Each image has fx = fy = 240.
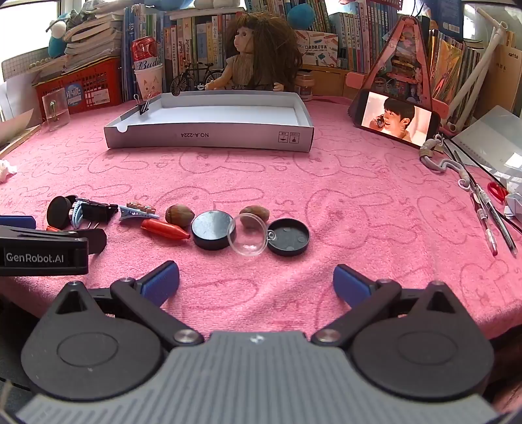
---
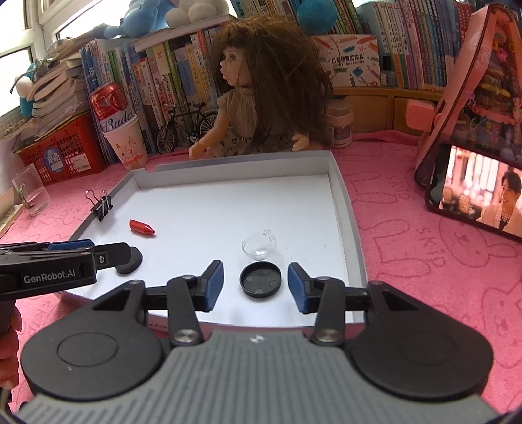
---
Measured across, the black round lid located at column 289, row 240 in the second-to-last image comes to 3 cm.
